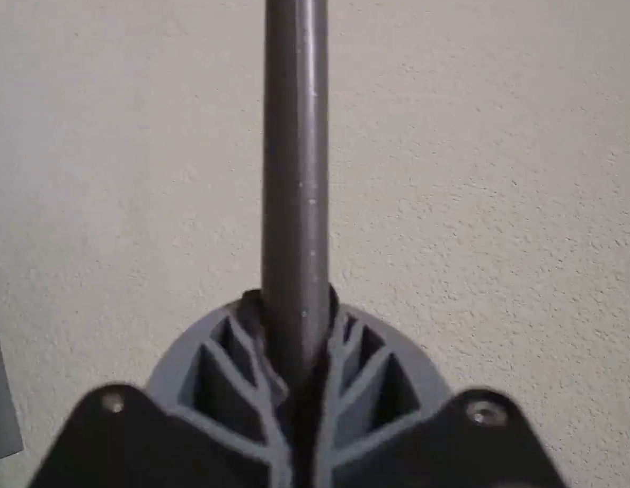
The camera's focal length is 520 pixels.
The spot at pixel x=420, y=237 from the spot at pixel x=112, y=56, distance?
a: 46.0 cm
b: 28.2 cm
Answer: b
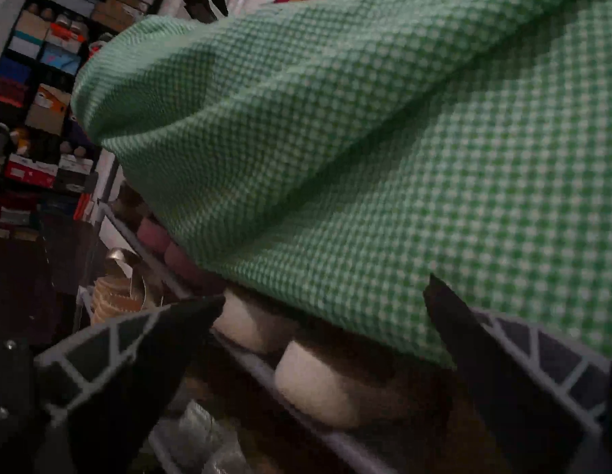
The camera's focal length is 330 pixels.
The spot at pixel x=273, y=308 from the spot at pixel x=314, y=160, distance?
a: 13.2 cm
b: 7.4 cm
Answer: a
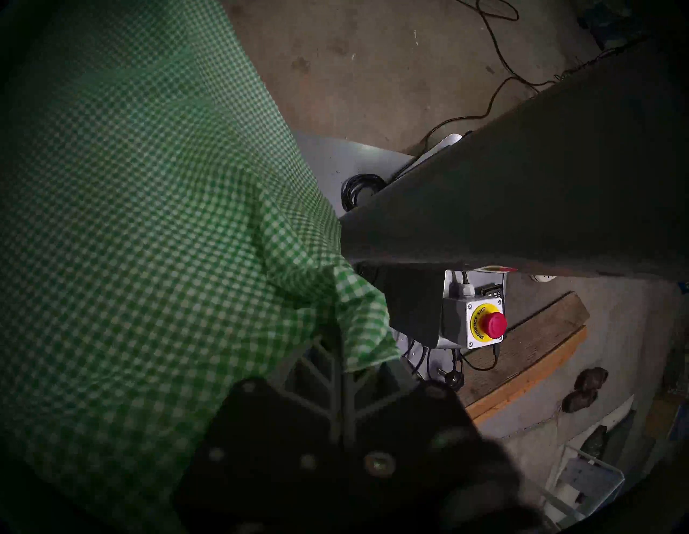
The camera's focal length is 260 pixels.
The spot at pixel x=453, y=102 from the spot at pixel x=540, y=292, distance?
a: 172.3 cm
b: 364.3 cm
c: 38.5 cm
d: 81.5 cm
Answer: d
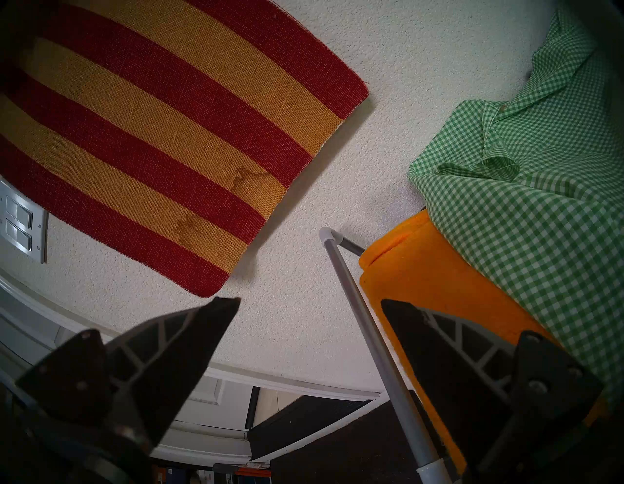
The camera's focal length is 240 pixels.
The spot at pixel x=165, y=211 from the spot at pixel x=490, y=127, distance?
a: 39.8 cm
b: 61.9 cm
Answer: a
